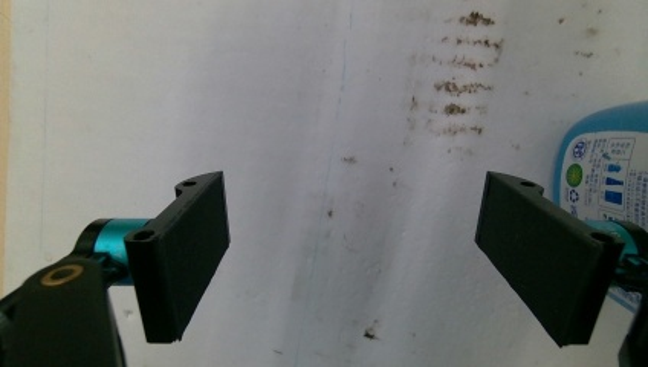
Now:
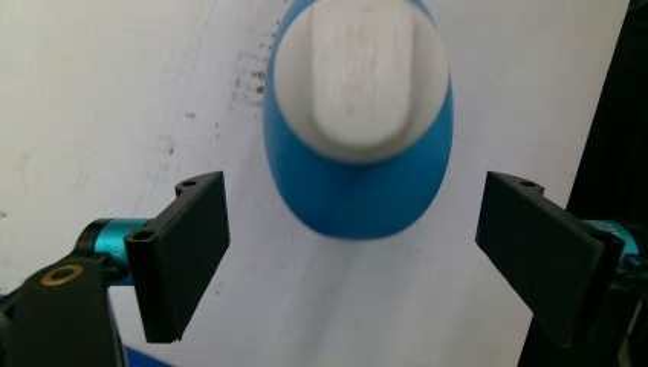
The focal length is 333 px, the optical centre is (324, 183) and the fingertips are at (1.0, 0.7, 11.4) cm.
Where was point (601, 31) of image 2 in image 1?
out of view
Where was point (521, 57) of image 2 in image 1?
out of view
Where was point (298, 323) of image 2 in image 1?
out of view
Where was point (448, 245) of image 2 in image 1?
out of view
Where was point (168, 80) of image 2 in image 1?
[308, 112]
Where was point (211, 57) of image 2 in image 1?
[367, 68]
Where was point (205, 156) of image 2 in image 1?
[380, 215]
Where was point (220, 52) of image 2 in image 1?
[380, 59]
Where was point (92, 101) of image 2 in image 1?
[204, 158]
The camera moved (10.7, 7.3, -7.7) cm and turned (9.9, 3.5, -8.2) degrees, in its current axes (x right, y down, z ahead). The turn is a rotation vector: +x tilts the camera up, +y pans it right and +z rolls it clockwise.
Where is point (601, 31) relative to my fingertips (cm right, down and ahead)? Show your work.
Match in image 1: out of view, so can't triangulate
Estimated depth ≈ 24.3 cm
Right of the camera ≈ 20.4 cm
Down from the camera ≈ -11.2 cm
Offset = (right, down, depth) - fingertips = (20.4, -11.2, 24.3) - (1.0, 0.7, 11.4) = (19.4, -11.9, 12.9) cm
Between the fingers? no
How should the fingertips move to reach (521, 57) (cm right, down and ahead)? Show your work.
Match in image 1: out of view, so can't triangulate
Estimated depth ≈ 24.6 cm
Right of the camera ≈ 14.8 cm
Down from the camera ≈ -9.4 cm
Offset = (right, down, depth) - fingertips = (14.8, -9.4, 24.6) - (1.0, 0.7, 11.4) = (13.8, -10.1, 13.2) cm
Between the fingers? no
